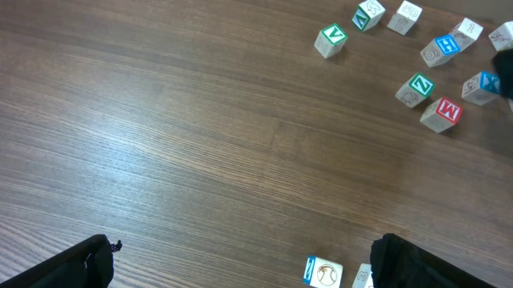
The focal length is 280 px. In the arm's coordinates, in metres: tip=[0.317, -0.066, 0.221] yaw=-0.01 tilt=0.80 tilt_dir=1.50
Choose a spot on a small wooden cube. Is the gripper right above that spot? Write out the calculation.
Small wooden cube: at (414, 91)
Going straight down, the gripper lands at: (231, 250)
Gap right in the image ≈ 0.238 m
Gap up in the image ≈ 0.203 m
Image right, in the arm's axes = (cos(yaw), sin(yaw)) = (cos(-0.01), sin(-0.01)) = (1.000, -0.010)
Image up, in the arm's axes = (-sin(yaw), cos(yaw)) = (0.010, 1.000)
Move = gap right × image right + gap up × image up = 0.238 × (1.000, -0.010) + 0.203 × (0.010, 1.000) = (0.240, 0.201) m
Goal = tip + move = (0.317, -0.066) + (0.240, 0.201) = (0.557, 0.135) m
Distance to move = √(0.240² + 0.201²) = 0.313 m
Lined up (within 0.02 m)? 0.313 ≥ 0.02, so no
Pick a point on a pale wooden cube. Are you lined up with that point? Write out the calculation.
Pale wooden cube: at (322, 276)
Going straight down, the gripper lands at: (231, 250)
Gap right in the image ≈ 0.094 m
Gap up in the image ≈ -0.025 m
Image right, in the arm's axes = (cos(yaw), sin(yaw)) = (cos(-0.01), sin(-0.01)) = (1.000, -0.010)
Image up, in the arm's axes = (-sin(yaw), cos(yaw)) = (0.010, 1.000)
Move = gap right × image right + gap up × image up = 0.094 × (1.000, -0.010) + (-0.025) × (0.010, 1.000) = (0.094, -0.026) m
Goal = tip + move = (0.317, -0.066) + (0.094, -0.026) = (0.411, -0.092) m
Distance to move = √(0.094² + (-0.026)²) = 0.098 m
Lined up (within 0.02 m)? 0.098 ≥ 0.02, so no
